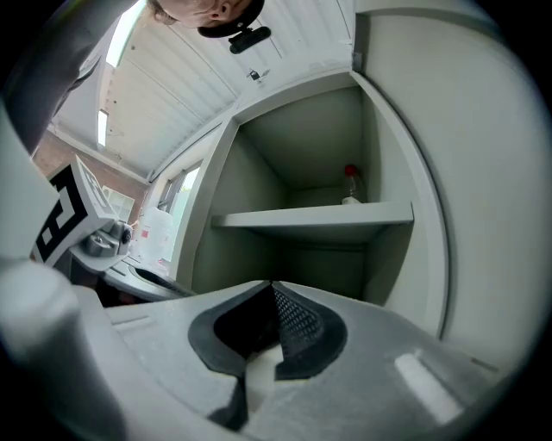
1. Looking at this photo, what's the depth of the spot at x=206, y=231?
21.4 cm
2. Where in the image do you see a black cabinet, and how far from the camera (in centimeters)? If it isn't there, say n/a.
n/a
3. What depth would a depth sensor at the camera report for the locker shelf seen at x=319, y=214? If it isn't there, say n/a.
14.5 cm
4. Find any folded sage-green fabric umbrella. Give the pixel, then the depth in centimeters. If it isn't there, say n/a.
n/a
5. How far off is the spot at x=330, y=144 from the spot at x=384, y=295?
35.7 cm
